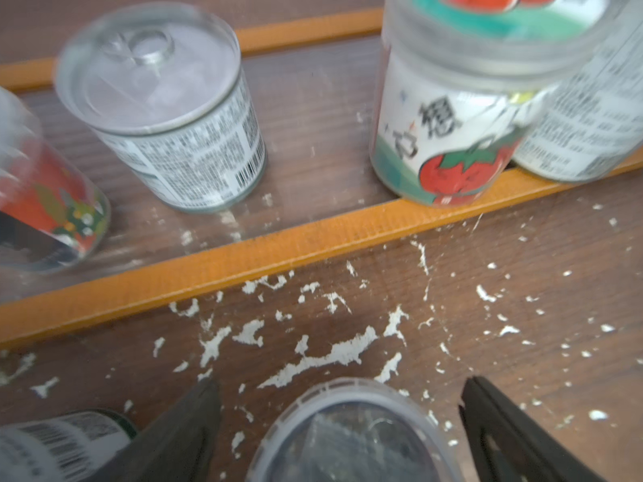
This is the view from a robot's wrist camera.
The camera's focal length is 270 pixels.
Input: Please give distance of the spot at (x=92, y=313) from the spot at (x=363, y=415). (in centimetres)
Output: 13.8 centimetres
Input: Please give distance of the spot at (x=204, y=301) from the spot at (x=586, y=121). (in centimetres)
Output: 22.3 centimetres
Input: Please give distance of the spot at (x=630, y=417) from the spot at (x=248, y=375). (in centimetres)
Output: 20.6 centimetres
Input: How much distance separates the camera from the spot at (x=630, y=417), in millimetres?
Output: 136 millimetres
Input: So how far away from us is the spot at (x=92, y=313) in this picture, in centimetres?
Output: 14.1 centimetres
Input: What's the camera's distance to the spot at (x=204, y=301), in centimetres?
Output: 16.4 centimetres
